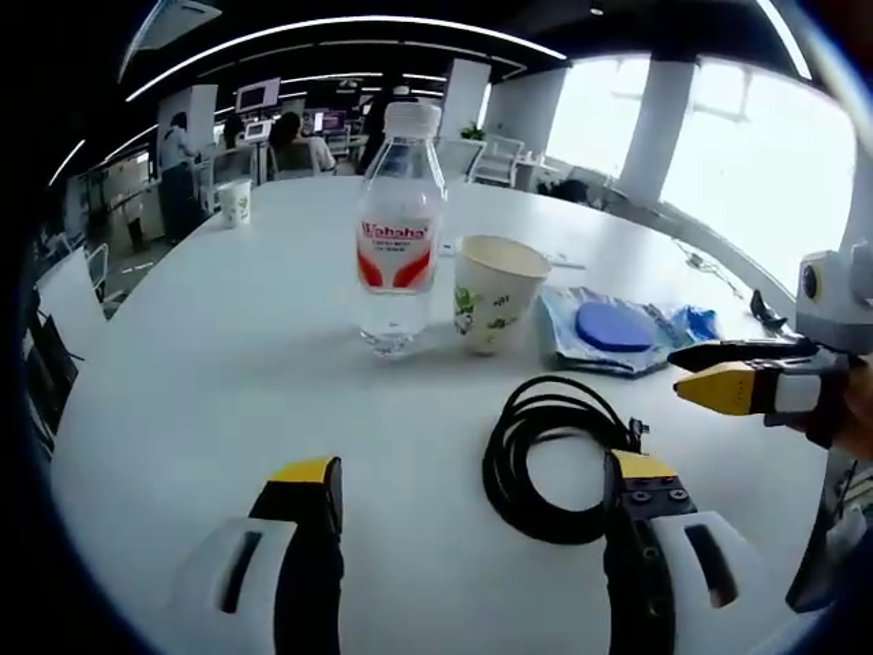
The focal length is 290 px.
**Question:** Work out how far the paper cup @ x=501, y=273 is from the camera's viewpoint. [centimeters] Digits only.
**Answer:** 18.5

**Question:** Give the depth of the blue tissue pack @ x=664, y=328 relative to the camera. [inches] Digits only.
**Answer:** 12.2

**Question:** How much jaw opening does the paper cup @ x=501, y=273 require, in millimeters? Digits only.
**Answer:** 58

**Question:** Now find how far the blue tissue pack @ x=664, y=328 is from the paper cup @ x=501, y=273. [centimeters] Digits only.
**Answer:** 26.9

